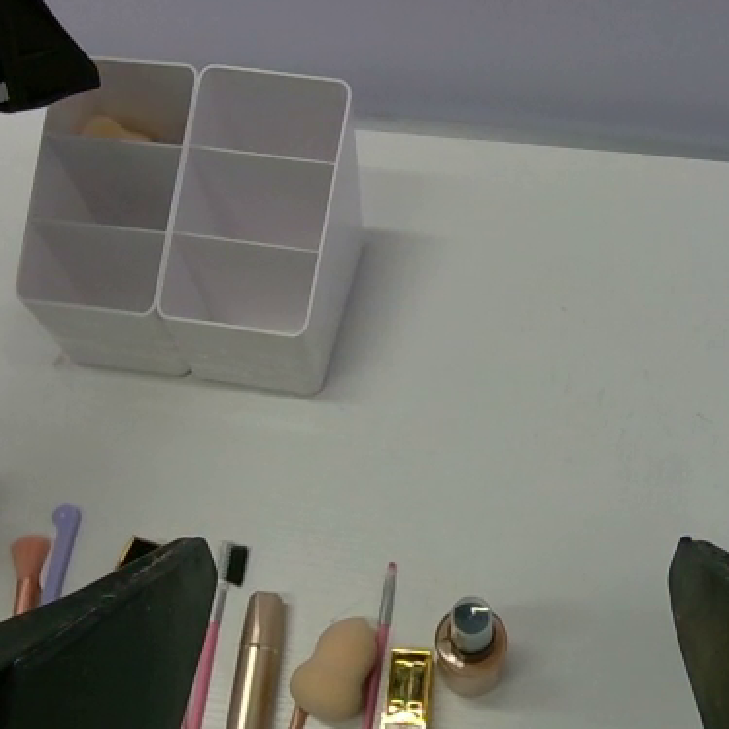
Q1. Putting the rose-gold tube and the small upright bottle at pixel (x=469, y=644) in a lunchbox without changing their sideways order in the image, on which side does the small upright bottle at pixel (x=469, y=644) end up: left or right?
A1. Right

Q2. If sunlight bounced off a mirror at the rose-gold tube and landed on the small upright bottle at pixel (x=469, y=644), which way in the frame would the reflected light travel, left or right?
A2. Right

